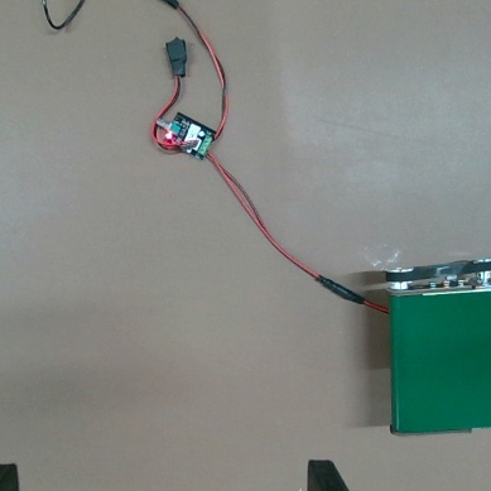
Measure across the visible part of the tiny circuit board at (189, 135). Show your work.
Physical size: about 4.9 cm
Opposite edges: (169, 125), (208, 146)
Size in the image = sqrt((208 - 169)^2 + (146 - 125)^2) = 44 px
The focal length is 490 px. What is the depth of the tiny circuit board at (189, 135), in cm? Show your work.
Depth = focal length * physical size / size in the image = 490 * 4.9 / 44 = 54.6 cm
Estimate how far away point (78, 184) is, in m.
0.565
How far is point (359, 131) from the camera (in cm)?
54.4
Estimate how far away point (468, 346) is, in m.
0.503
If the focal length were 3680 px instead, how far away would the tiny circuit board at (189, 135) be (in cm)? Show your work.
Depth = focal length * physical size / size in the image = 3680 * 4.9 / 44 = 409.8 cm
